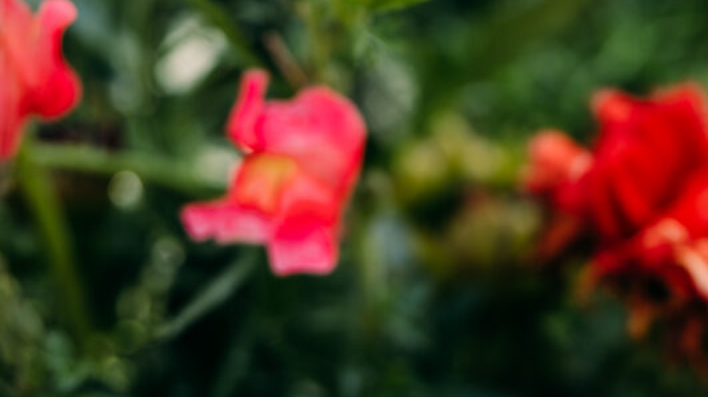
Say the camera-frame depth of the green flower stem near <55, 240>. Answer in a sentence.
The camera is 38.9 centimeters from the green flower stem near <55, 240>.
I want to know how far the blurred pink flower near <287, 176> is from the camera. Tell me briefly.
Somewhere near 35.1 centimeters.
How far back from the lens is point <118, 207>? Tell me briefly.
About 44.1 centimeters.
